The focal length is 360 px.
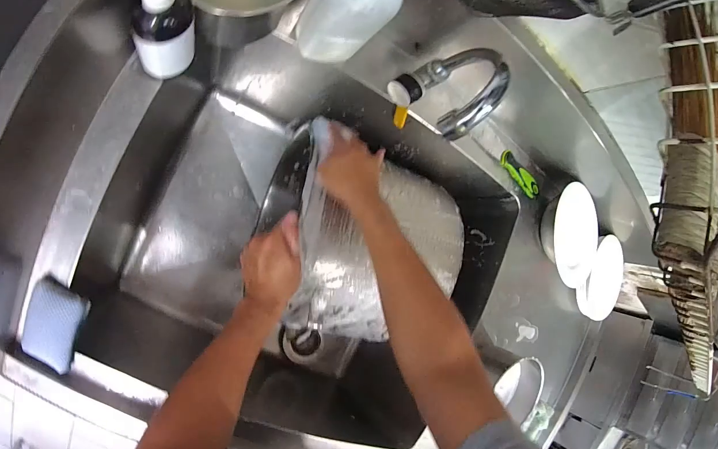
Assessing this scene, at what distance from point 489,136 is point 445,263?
0.235 metres

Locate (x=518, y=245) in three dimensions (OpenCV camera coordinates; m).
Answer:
(0.306, 0.034, 0.628)

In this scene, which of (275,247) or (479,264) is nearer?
(275,247)

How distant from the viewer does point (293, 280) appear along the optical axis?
0.431m

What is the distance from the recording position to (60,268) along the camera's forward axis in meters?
0.320

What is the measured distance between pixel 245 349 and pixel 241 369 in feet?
0.083

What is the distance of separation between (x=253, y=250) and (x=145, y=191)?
1.291 ft

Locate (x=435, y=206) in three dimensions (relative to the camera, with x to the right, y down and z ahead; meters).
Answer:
(0.129, -0.031, 0.586)

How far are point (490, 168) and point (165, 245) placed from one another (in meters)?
0.679

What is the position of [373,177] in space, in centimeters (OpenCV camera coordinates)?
(1.9, -6.1, 45.6)

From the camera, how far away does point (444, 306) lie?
37.2 centimetres

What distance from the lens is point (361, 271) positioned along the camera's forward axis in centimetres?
50.6

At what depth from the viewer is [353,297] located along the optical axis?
0.518m

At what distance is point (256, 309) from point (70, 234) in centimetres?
25.8

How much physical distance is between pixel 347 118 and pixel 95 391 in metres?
0.586

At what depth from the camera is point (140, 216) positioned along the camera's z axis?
65.2 cm

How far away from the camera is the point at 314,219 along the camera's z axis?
0.470 metres

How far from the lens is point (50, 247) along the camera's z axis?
1.019 feet

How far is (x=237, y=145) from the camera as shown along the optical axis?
0.759m
